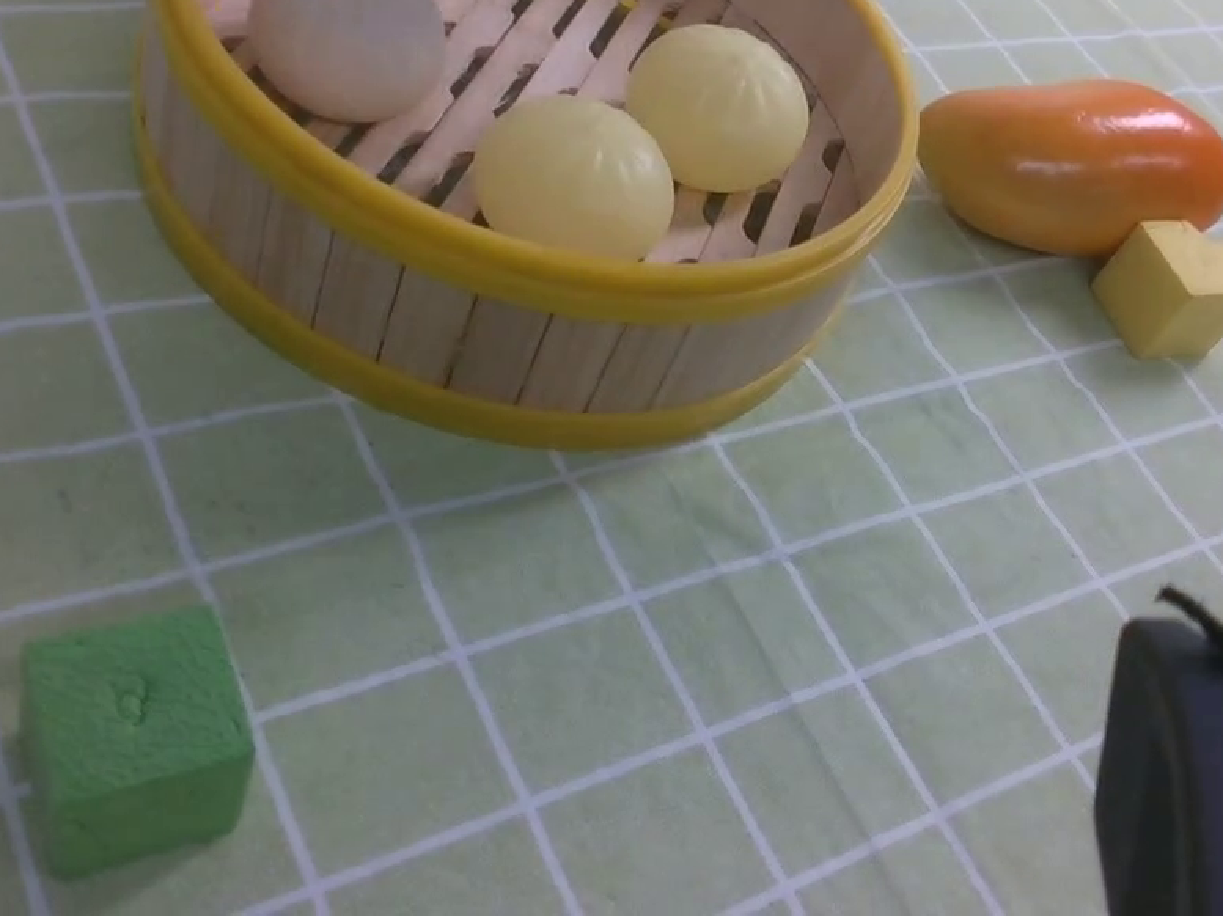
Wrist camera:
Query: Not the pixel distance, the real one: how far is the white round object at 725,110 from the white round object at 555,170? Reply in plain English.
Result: Around 67 millimetres, point to point.
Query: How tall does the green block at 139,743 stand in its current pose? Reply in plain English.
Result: It stands 33 millimetres high.
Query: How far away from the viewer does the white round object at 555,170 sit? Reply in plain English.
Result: I'd estimate 367 millimetres.
